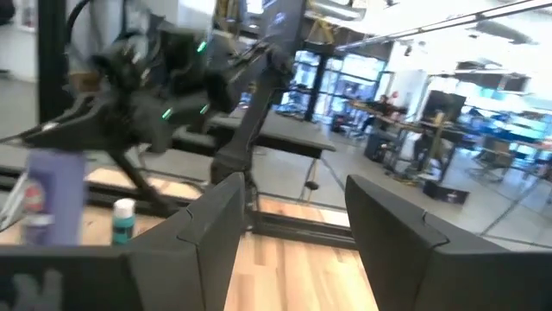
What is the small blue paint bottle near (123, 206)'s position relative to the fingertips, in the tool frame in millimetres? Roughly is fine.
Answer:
left by 248 millimetres, down by 172 millimetres, forward by 286 millimetres
